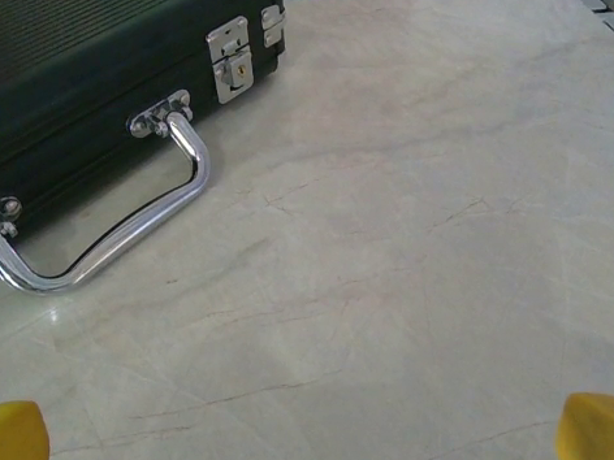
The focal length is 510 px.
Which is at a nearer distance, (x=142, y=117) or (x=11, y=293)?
(x=11, y=293)

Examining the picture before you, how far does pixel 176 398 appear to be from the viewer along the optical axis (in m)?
0.179

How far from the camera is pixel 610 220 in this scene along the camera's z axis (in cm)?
23.2

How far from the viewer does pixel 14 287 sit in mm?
196

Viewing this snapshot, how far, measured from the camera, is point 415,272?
214 mm

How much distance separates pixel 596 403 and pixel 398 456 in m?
0.094

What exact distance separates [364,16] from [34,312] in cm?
29.8

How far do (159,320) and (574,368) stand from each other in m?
0.155

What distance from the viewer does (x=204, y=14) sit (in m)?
0.248

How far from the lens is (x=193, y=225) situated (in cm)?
23.4

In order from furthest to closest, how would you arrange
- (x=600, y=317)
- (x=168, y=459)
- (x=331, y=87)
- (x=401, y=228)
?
(x=331, y=87) > (x=401, y=228) > (x=600, y=317) > (x=168, y=459)

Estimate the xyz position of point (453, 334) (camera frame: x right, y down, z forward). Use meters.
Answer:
(0.055, 0.040, 0.194)

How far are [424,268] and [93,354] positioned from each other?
136 mm

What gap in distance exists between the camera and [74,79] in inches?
8.31

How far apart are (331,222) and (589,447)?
15.8 centimetres

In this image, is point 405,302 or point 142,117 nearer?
point 405,302

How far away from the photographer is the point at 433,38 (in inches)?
13.74

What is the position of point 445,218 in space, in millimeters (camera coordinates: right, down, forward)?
(63, -5, 235)

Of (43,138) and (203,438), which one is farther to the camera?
(43,138)

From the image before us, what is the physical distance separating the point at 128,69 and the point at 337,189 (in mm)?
110

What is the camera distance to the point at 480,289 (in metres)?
0.208

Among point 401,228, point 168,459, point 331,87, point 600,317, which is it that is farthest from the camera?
point 331,87

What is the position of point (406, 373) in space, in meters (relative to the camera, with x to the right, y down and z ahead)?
(0.036, 0.052, 0.184)
